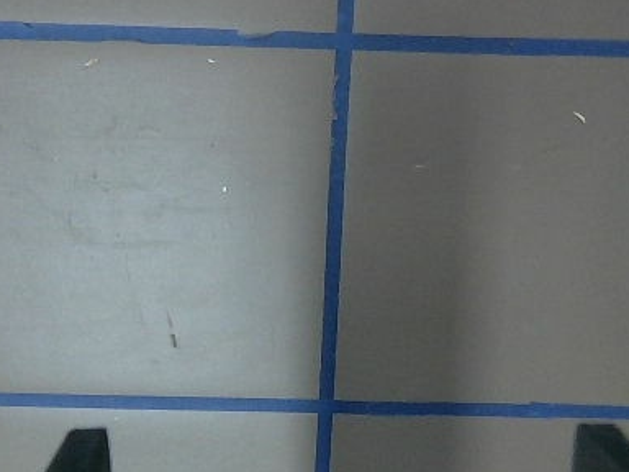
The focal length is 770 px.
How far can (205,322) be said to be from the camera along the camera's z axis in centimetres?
49.1

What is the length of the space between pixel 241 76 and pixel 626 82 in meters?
0.23

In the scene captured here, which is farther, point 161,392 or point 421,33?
point 161,392

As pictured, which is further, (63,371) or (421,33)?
(63,371)

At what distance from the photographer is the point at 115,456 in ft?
1.67

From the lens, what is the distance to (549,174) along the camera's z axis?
0.48 m

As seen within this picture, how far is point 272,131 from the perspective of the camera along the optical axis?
0.47m

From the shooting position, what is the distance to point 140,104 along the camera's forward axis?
1.508 feet

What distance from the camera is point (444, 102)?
46.8cm

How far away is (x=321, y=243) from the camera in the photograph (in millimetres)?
484

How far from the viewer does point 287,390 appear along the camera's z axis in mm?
504

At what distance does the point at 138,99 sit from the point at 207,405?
0.20m

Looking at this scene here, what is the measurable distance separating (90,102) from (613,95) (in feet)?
1.03

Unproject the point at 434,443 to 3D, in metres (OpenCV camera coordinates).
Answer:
(0.081, 0.140, 0.517)

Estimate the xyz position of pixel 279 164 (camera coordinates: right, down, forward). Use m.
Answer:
(-0.022, -0.044, 0.472)

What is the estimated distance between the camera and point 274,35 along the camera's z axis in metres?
0.46

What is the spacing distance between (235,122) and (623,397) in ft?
1.03

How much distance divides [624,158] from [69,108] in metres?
0.34

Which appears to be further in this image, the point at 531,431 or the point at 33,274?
the point at 531,431

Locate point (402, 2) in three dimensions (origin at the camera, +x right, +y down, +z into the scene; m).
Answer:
(0.051, -0.137, 0.454)

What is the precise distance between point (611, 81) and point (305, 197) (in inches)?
7.76
